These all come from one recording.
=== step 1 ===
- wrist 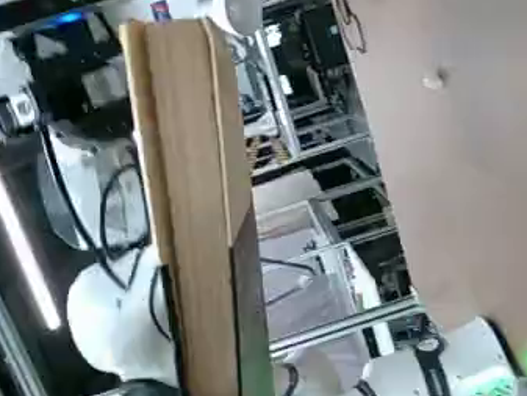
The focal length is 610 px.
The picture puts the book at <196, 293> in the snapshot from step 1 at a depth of 12.5 cm.
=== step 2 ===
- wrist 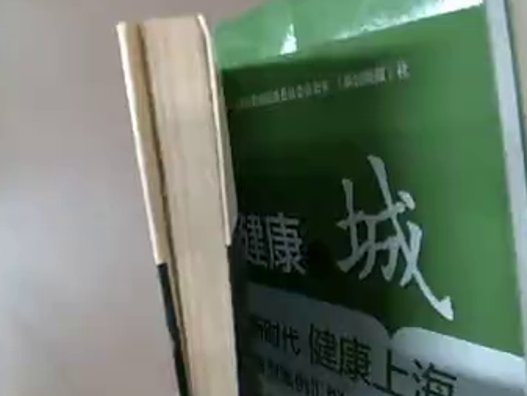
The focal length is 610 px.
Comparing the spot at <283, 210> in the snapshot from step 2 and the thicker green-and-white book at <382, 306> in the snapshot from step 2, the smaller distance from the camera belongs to the thicker green-and-white book at <382, 306> in the snapshot from step 2.
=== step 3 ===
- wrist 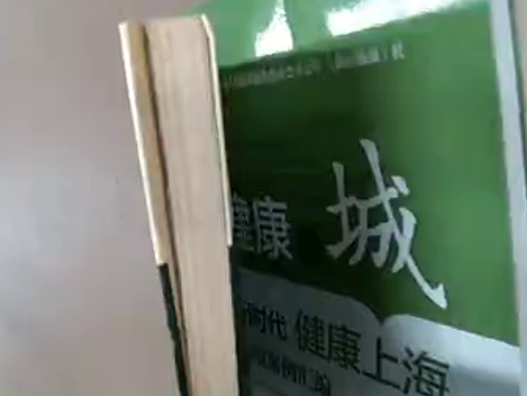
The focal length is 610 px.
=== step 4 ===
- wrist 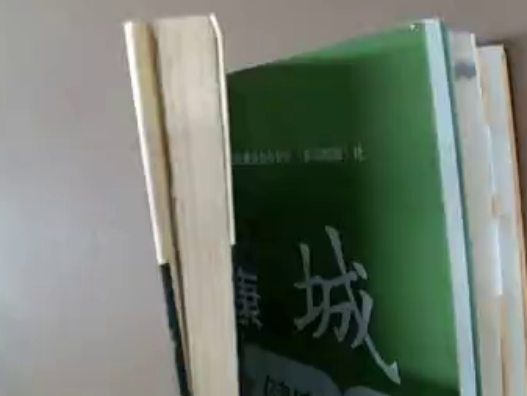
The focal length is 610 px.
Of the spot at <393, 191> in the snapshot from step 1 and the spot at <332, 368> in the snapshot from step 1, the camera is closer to the spot at <332, 368> in the snapshot from step 1.
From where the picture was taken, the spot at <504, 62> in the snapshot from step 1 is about 71.6 cm away.
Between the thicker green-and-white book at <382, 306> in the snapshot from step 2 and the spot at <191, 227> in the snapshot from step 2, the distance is 10.3 cm.
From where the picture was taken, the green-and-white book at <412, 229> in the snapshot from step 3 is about 17.8 cm away.
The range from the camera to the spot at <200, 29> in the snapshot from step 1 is 11.5 cm.
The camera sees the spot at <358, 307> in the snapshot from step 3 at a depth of 20.5 cm.
